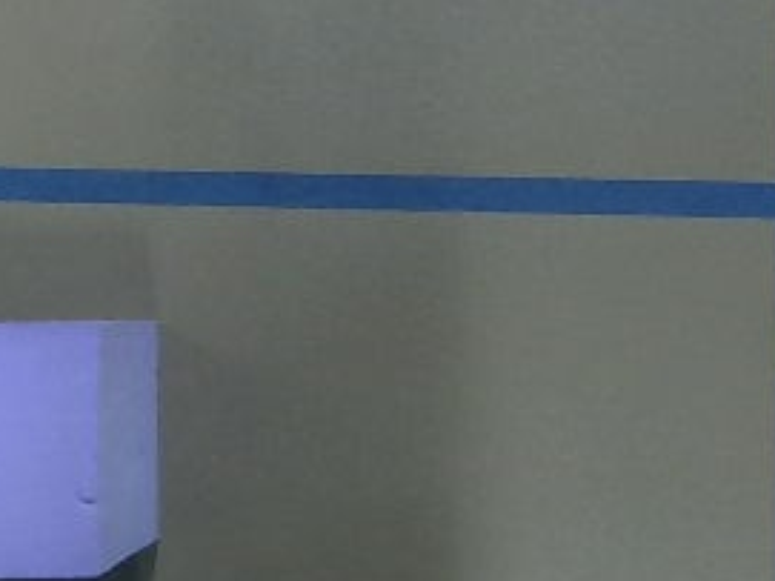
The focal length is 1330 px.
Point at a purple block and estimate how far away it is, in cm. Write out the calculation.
Position in the image: (1, 436)
Edges: (4, 324), (4, 576)
Size in pixels = 576 - 324 = 252 px
True size ≈ 5.9 cm
Depth = focal length × true size / size in pixels = 1330 × 5.9 / 252 = 31.1 cm
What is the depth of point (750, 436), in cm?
35.9
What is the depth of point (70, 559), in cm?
31.3
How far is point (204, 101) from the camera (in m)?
0.385
